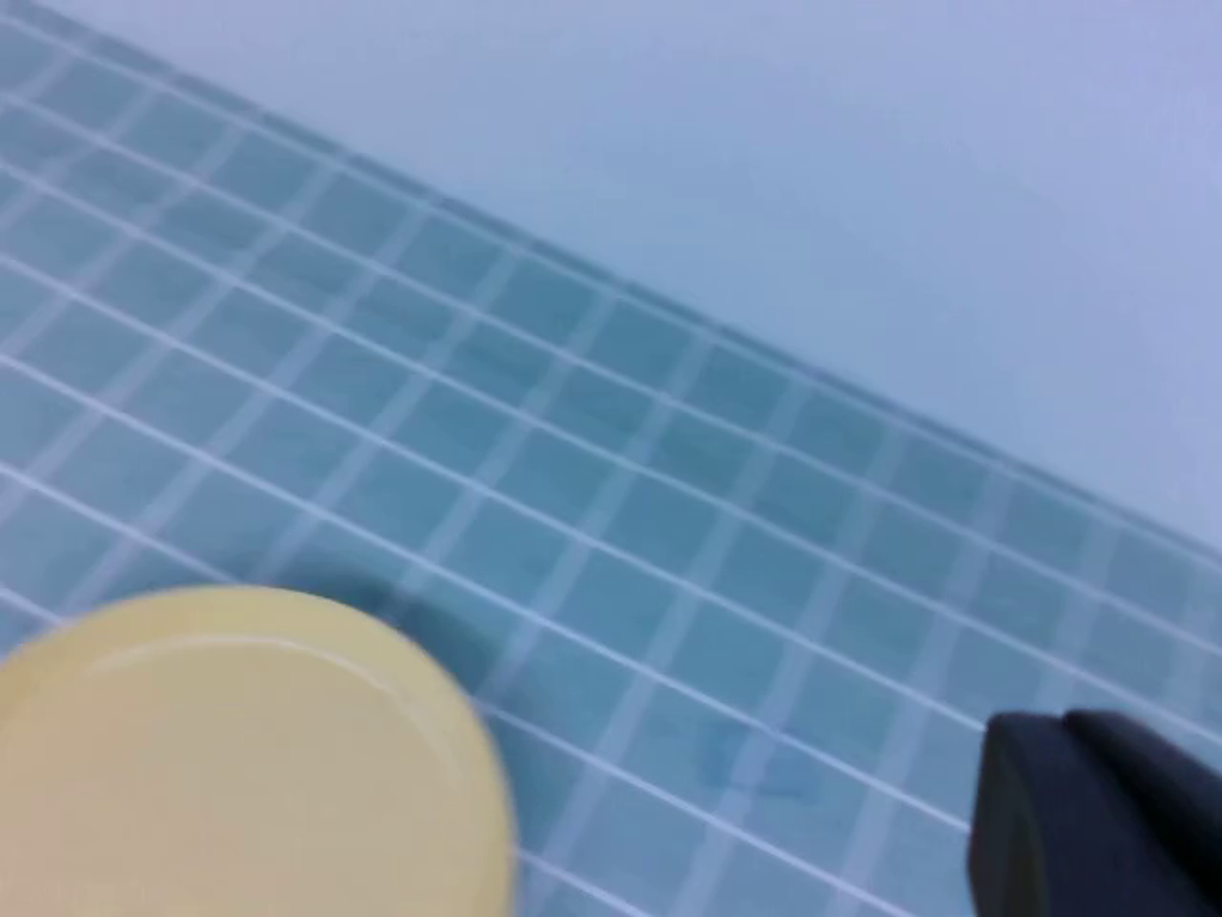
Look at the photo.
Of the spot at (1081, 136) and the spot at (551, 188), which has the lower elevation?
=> It's the spot at (551, 188).
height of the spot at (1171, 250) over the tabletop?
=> It's 12.9 centimeters up.
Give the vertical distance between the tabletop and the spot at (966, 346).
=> Its height is 4.9 centimeters.
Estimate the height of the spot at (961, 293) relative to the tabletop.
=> It's 7.3 centimeters up.
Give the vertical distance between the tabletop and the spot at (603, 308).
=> It's 0.0 centimeters up.
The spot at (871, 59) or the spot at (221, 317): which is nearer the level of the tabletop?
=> It's the spot at (221, 317).
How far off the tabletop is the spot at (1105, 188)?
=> It's 14.2 centimeters up.
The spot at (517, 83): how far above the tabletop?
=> Its height is 7.8 centimeters.
